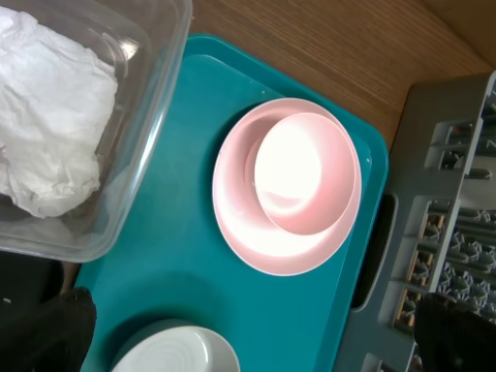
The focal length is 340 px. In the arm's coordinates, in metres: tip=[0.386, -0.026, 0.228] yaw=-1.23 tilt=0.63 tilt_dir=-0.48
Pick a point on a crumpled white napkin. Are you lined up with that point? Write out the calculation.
Crumpled white napkin: pixel (23, 103)
Spot straight below the gripper: (131, 213)
Gap right in the image ~ -0.077 m
Gap up in the image ~ 0.085 m
Image right, in the arm's axes = (cos(yaw), sin(yaw)) = (cos(-1.23), sin(-1.23)) = (0.334, -0.942)
Image up, in the arm's axes = (-sin(yaw), cos(yaw)) = (0.942, 0.334)
Move = gap right * image right + gap up * image up = -0.077 * (0.334, -0.942) + 0.085 * (0.942, 0.334) = (0.054, 0.101) m
Target = tip + move = (0.386, -0.026) + (0.054, 0.101) = (0.440, 0.075) m
Length of the move = sqrt(0.054**2 + 0.101**2) = 0.115 m
Lined up (within 0.02 m)? 0.115 >= 0.02, so no
